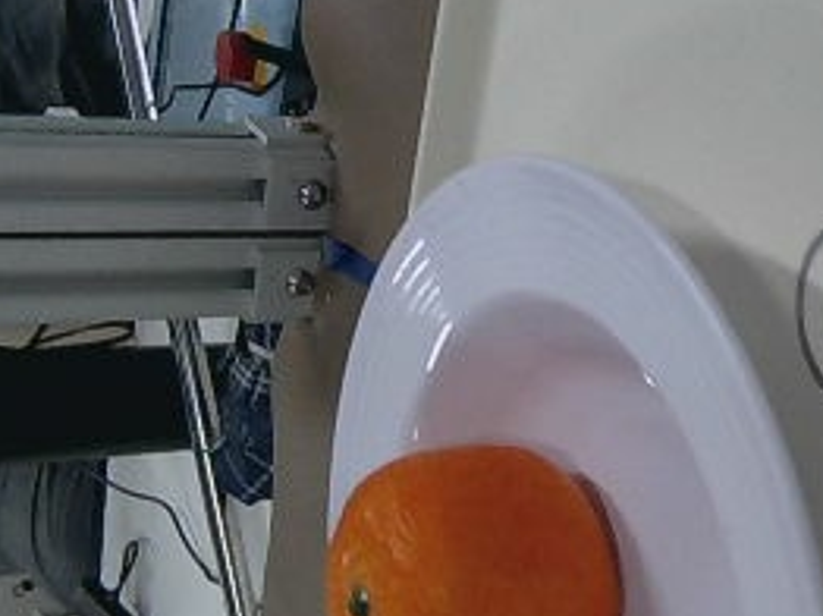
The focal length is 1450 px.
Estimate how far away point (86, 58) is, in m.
1.247
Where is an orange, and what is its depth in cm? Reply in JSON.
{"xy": [475, 595], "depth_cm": 31.6}
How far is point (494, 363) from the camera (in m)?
0.360
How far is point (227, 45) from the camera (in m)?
0.788
